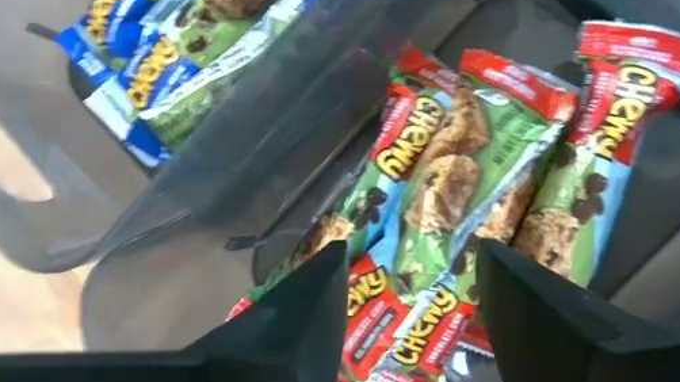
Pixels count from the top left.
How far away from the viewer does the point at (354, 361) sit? approximately 146 millimeters
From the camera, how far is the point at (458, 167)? approximately 140 millimeters
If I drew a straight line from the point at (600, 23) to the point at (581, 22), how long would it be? approximately 21 millimeters
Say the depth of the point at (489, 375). approximately 169 millimeters
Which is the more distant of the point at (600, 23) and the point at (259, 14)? the point at (259, 14)
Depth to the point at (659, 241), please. approximately 160 millimeters
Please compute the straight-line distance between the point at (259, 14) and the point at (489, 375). approximately 169 millimeters
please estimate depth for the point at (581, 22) approximately 163 millimeters
